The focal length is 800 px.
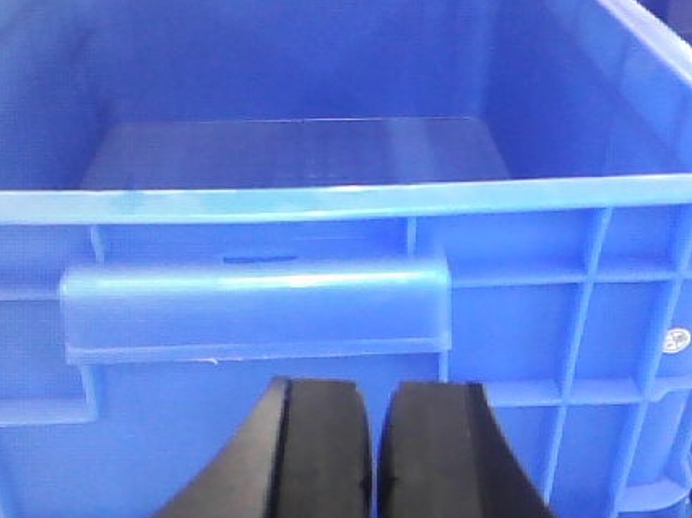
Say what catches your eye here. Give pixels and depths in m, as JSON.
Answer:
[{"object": "blue crate", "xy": [320, 198], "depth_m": 0.214}]

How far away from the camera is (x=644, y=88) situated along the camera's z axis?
32.0 cm

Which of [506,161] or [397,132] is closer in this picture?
[506,161]

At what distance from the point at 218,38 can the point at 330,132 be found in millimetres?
108

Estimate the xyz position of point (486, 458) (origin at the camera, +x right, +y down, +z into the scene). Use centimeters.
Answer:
(1.7, 2.4, 9.5)

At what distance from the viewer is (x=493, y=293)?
0.776ft

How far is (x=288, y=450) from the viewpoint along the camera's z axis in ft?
0.32

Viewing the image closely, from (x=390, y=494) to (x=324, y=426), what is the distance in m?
0.02

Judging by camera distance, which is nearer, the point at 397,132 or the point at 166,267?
the point at 166,267

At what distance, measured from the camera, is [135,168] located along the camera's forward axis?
0.57 metres

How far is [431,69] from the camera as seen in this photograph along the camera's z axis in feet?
2.02

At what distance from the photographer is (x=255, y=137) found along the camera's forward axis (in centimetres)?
61.2

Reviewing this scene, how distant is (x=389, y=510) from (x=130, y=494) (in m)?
0.21

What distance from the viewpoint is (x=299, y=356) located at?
0.761 ft

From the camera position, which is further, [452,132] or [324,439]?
[452,132]

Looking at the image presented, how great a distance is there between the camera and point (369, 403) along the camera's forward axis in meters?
0.27

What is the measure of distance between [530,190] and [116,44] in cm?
45.3

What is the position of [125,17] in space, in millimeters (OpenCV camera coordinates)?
(-159, -175, 582)
